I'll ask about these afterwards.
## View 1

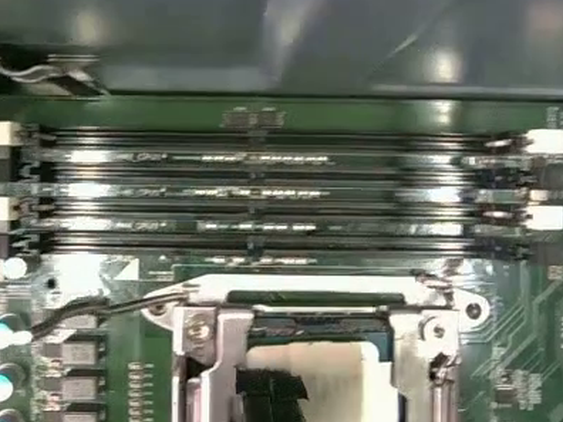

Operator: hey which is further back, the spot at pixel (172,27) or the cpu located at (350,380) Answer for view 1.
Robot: The cpu located at (350,380) is the farther one.
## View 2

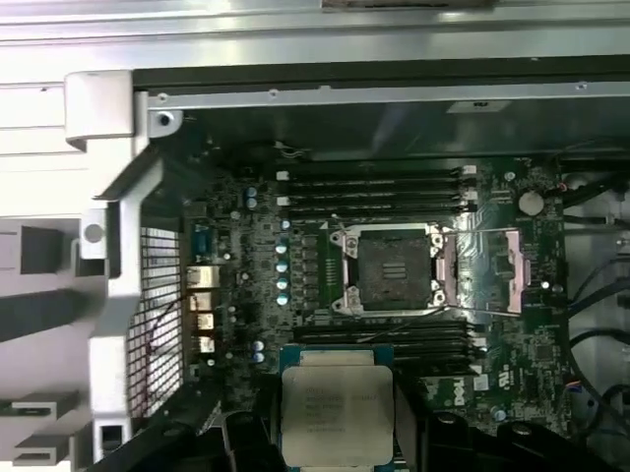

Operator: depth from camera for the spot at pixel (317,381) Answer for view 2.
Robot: Maybe 6 inches.
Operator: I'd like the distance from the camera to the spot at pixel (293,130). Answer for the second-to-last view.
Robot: Approximately 7 inches.
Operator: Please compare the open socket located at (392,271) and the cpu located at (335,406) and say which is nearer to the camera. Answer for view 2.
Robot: I'd say the cpu.
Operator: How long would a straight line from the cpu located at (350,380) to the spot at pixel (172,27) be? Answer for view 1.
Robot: About 4 inches, straight-line.
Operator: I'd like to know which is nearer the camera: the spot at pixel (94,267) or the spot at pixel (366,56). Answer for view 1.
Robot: The spot at pixel (366,56) sits closer.
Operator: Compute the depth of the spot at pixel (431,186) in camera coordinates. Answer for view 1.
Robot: The camera is 7 inches from the spot at pixel (431,186).
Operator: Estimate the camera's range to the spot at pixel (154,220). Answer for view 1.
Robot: It's 7 inches away.
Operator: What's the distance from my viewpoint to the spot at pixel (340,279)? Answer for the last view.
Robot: 13 inches from the camera.
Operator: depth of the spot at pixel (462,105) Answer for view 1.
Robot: Roughly 7 inches from the viewpoint.
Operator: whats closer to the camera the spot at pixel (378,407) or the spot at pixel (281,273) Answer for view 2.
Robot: Should be the spot at pixel (378,407).
